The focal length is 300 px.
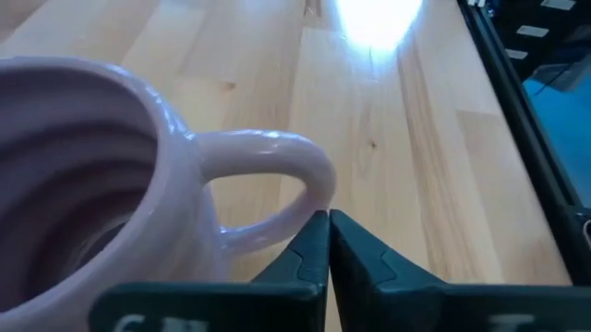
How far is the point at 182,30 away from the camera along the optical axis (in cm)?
27.6

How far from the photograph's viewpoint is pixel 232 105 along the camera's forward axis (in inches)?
9.15

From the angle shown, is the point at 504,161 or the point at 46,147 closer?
the point at 46,147

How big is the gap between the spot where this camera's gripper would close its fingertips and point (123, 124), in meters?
0.085

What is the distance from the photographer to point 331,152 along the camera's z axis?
0.719 feet

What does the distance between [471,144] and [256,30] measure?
220 mm

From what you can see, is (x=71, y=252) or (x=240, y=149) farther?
(x=71, y=252)

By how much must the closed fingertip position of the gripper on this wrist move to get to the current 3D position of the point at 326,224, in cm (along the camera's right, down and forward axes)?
(-0.1, -0.2, -1.8)

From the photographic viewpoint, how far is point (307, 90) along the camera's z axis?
0.251m

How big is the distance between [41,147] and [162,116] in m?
0.066

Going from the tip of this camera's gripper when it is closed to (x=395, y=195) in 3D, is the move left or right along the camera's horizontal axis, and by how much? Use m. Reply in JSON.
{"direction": "right", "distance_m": 0.057}

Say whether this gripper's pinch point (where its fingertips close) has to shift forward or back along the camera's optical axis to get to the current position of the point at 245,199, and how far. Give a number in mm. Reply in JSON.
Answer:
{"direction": "forward", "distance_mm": 81}

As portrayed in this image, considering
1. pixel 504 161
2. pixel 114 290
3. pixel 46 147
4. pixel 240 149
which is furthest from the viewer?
pixel 504 161

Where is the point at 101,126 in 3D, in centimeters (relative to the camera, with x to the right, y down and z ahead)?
(-7.6, -1.6, 11.5)

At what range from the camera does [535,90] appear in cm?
139.4

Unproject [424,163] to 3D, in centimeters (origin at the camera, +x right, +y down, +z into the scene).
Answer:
(9.5, -0.4, 22.4)

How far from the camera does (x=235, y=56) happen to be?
26.5 centimetres

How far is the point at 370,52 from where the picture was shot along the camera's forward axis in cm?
29.3

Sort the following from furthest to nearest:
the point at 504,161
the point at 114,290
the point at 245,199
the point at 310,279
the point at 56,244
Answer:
the point at 504,161, the point at 245,199, the point at 56,244, the point at 310,279, the point at 114,290

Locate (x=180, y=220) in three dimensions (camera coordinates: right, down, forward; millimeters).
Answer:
(-32, 14, 82)

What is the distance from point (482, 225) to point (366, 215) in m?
0.082

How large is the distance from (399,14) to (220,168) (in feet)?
1.099

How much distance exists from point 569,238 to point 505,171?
0.059m

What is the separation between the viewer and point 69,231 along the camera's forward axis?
0.455 feet

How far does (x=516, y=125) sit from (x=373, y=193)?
0.528 feet

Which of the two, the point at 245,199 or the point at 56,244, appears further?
the point at 245,199

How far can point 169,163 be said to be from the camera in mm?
80
